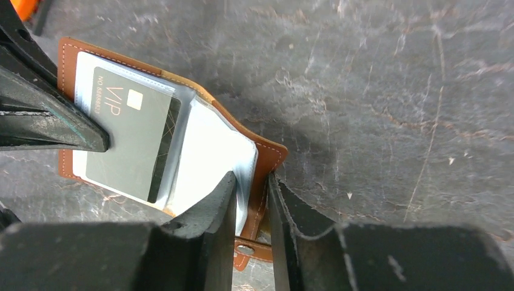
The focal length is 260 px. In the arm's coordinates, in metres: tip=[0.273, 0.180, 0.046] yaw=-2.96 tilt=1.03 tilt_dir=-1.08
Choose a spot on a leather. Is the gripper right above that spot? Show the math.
Leather: at (272, 151)
Going straight down, the gripper lands at: (252, 175)
Gap right in the image ≈ 0.015 m
Gap up in the image ≈ 0.014 m
Image right, in the arm's axes = (cos(yaw), sin(yaw)) = (cos(-2.96), sin(-2.96)) = (-0.984, -0.181)
Image up, in the arm's axes = (-sin(yaw), cos(yaw)) = (0.181, -0.984)
Move = gap right × image right + gap up × image up = 0.015 × (-0.984, -0.181) + 0.014 × (0.181, -0.984) = (-0.012, -0.016) m
New position = tip + move = (0.273, 0.180) + (-0.012, -0.016) = (0.261, 0.164) m
Distance to move = √((-0.012)² + (-0.016)²) = 0.02000 m
Lined up (within 0.02 m)? 0.02000 ≥ 0.02, so no
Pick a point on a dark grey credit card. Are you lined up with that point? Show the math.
Dark grey credit card: at (134, 111)
Going straight down, the gripper lands at: (252, 175)
Gap right in the image ≈ -0.069 m
Gap up in the image ≈ 0.038 m
Image right, in the arm's axes = (cos(yaw), sin(yaw)) = (cos(-2.96), sin(-2.96)) = (-0.984, -0.181)
Image up, in the arm's axes = (-sin(yaw), cos(yaw)) = (0.181, -0.984)
Move = gap right × image right + gap up × image up = -0.069 × (-0.984, -0.181) + 0.038 × (0.181, -0.984) = (0.075, -0.025) m
New position = tip + move = (0.273, 0.180) + (0.075, -0.025) = (0.348, 0.155) m
Distance to move = √(0.075² + (-0.025)²) = 0.079 m
Lined up (within 0.02 m)? 0.079 ≥ 0.02, so no
